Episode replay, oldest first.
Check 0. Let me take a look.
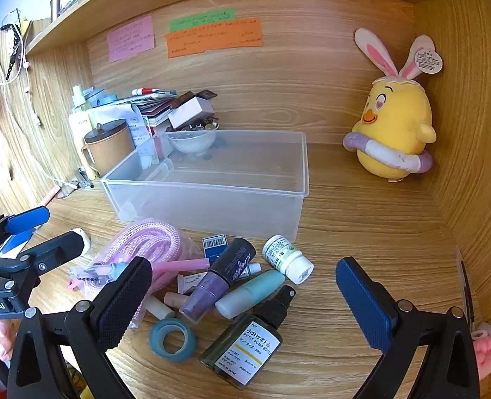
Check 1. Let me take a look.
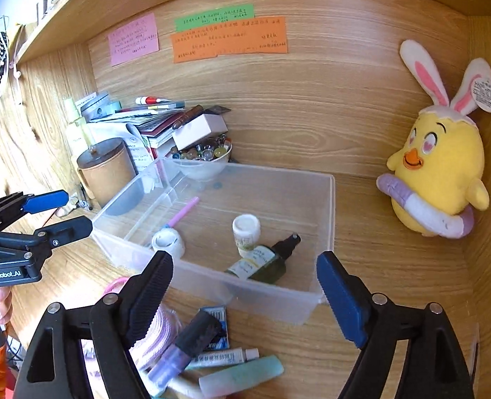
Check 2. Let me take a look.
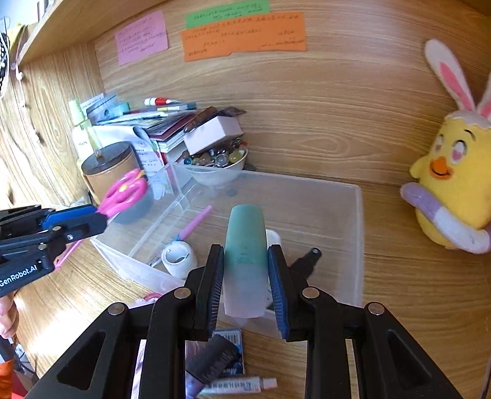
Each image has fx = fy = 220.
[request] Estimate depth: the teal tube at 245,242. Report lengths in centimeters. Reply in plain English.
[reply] The estimated depth of the teal tube at 245,242 from the camera is 11.7cm.
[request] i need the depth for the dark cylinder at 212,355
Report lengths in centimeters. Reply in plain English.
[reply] The camera sees the dark cylinder at 212,355 at a depth of 13.8cm.
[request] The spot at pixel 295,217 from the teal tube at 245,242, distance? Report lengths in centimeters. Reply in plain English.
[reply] The segment joining the spot at pixel 295,217 and the teal tube at 245,242 has a length of 17.4cm.
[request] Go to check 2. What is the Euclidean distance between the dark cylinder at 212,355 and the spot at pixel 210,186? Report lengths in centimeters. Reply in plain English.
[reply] Between the dark cylinder at 212,355 and the spot at pixel 210,186, the distance is 22.1cm.
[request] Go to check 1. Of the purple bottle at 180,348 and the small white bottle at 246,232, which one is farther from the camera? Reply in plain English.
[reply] Of the small white bottle at 246,232 and the purple bottle at 180,348, the camera is farther from the small white bottle.
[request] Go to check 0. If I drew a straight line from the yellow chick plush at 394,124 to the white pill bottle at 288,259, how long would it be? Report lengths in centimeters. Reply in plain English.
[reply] The distance from the yellow chick plush at 394,124 to the white pill bottle at 288,259 is 24.5cm.
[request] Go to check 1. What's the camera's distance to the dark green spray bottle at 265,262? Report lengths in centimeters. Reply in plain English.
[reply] The dark green spray bottle at 265,262 sits 19.9cm from the camera.
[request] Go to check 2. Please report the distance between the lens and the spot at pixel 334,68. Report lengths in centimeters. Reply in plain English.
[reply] From where the picture was taken, the spot at pixel 334,68 is about 25.1cm away.
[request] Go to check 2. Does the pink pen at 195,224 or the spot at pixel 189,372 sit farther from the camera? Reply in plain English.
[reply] Of the pink pen at 195,224 and the spot at pixel 189,372, the more remote from the camera is the pink pen at 195,224.
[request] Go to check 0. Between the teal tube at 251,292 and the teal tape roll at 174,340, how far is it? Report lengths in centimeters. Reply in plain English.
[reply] The teal tube at 251,292 lies at a distance from the teal tape roll at 174,340 of about 8.5cm.
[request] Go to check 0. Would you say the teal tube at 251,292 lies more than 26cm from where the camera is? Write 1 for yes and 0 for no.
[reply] 0
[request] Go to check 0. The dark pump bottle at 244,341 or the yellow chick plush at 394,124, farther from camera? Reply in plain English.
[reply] Of the dark pump bottle at 244,341 and the yellow chick plush at 394,124, the one sitting further away is the yellow chick plush.
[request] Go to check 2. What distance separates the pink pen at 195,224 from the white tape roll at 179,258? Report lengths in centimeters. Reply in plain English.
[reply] Taking depth into account, the pink pen at 195,224 and the white tape roll at 179,258 are 7.0cm apart.
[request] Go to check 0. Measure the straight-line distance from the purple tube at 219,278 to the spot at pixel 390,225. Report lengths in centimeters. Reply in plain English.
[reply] Measured point to point, the purple tube at 219,278 and the spot at pixel 390,225 are 22.8cm apart.
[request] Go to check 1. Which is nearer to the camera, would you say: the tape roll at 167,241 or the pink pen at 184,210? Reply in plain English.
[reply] Measured from the camera, the closer of the tape roll at 167,241 and the pink pen at 184,210 is the tape roll.
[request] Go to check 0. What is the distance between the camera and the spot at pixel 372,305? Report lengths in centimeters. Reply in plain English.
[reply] The depth of the spot at pixel 372,305 is 6.6cm.
